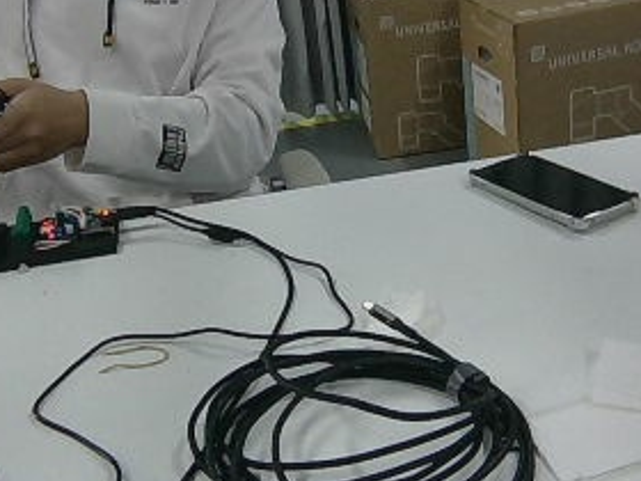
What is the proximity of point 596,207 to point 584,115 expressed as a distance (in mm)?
1729

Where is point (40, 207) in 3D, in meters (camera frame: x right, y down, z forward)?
(-0.354, -0.042, 1.339)

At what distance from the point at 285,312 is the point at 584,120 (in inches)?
75.15

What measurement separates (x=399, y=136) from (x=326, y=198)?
201.2 centimetres

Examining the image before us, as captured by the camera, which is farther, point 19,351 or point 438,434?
point 19,351

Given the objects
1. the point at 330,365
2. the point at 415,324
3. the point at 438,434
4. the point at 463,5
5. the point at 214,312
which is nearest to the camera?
the point at 438,434

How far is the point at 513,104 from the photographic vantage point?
8.471 feet

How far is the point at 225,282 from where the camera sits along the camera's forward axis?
94.2 centimetres

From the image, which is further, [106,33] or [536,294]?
[106,33]

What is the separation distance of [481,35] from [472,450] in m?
2.137

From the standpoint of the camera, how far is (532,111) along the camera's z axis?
8.496 feet

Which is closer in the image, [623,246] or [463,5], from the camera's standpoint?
[623,246]

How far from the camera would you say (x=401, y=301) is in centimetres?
87.4

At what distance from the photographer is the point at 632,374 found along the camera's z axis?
2.456 ft

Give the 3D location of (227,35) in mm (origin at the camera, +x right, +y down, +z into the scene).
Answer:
(-127, -280, 1446)

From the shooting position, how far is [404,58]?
9.685ft

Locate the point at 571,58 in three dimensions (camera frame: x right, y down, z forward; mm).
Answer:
(602, -438, 2556)

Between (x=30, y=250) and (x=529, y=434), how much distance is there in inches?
21.16

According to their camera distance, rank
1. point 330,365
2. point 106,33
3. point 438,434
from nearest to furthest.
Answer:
point 438,434
point 330,365
point 106,33

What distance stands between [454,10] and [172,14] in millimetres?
1604

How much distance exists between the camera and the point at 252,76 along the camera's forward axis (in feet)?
4.758

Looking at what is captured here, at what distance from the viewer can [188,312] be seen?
0.903 meters

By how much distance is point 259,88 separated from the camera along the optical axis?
1457 mm
